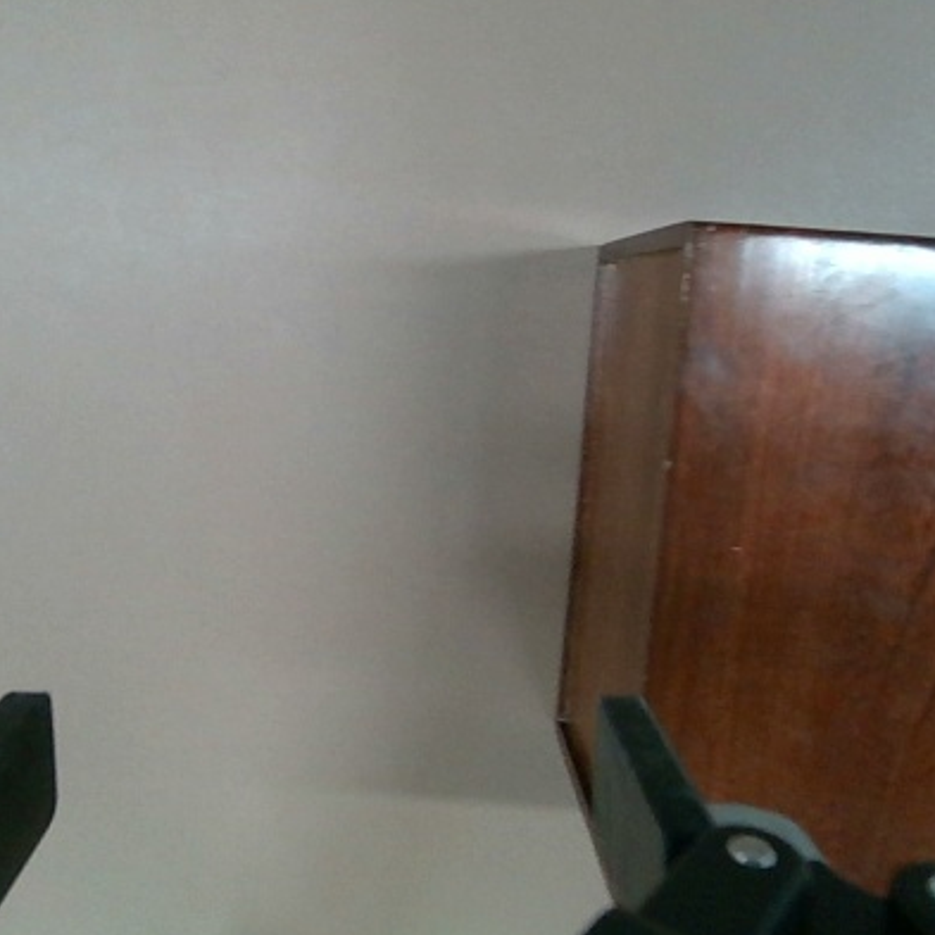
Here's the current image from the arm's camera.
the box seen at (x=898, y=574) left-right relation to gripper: Right.
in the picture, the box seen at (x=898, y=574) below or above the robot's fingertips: Above.
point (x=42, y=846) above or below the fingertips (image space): Below.
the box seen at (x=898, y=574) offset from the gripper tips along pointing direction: 26.7 centimeters.
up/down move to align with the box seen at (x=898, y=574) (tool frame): 4.6 centimeters down.
